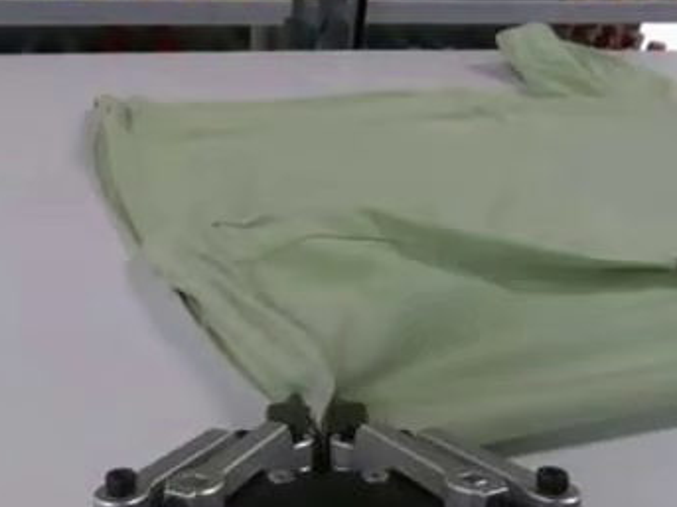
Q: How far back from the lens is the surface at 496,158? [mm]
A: I'd estimate 426 mm.
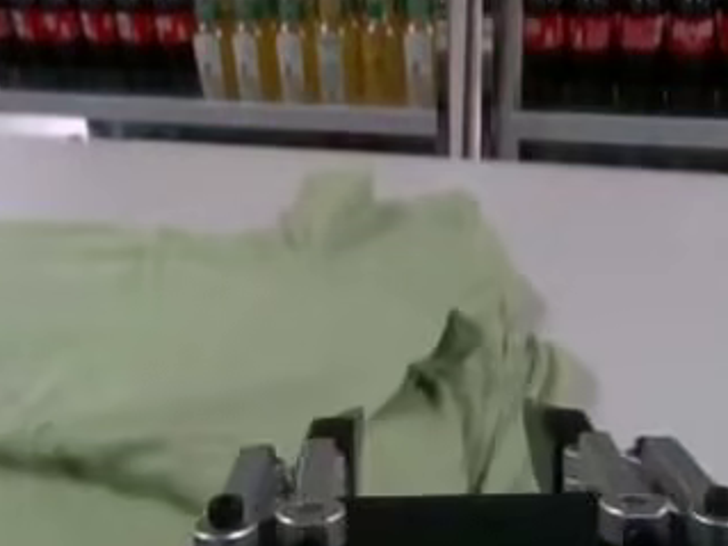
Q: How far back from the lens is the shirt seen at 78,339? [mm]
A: I'd estimate 456 mm.
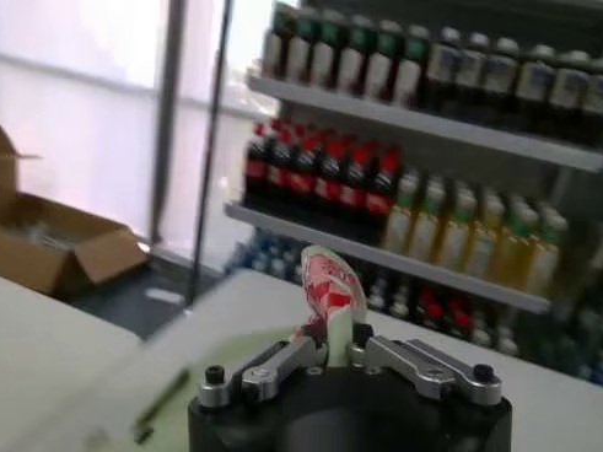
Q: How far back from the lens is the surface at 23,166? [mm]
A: I'd estimate 2218 mm.
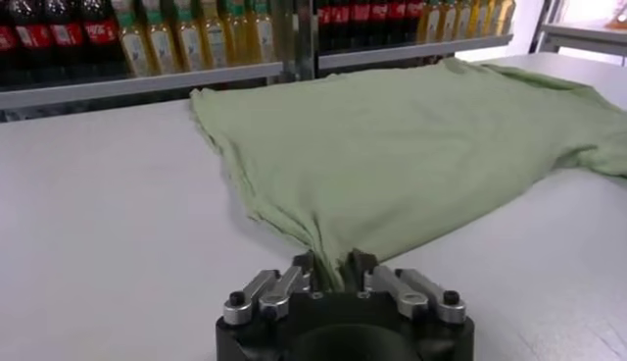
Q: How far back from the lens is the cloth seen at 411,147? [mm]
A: I'd estimate 335 mm.
